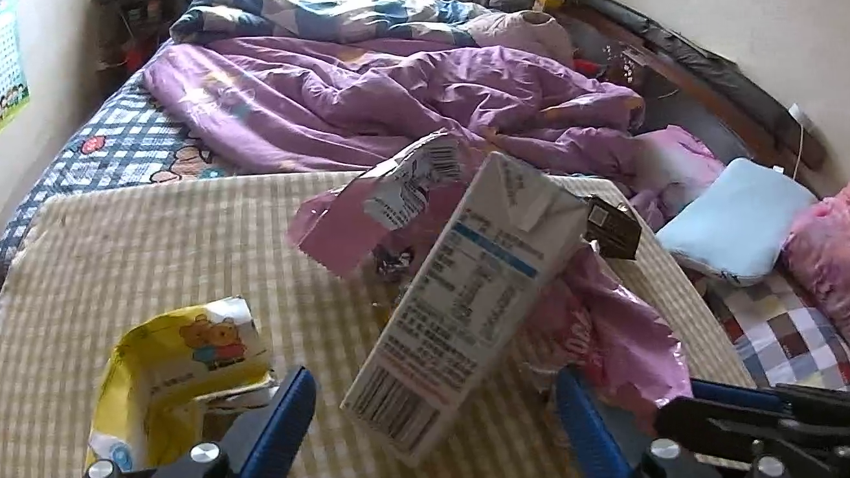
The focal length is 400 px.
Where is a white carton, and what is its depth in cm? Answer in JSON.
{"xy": [513, 230], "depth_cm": 11.6}
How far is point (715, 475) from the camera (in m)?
0.06
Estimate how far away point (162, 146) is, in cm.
78.0
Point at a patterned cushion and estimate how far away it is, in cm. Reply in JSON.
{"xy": [772, 320], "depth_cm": 58.7}
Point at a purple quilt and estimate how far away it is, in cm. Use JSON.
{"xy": [272, 104], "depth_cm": 90.8}
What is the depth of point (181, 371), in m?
0.13
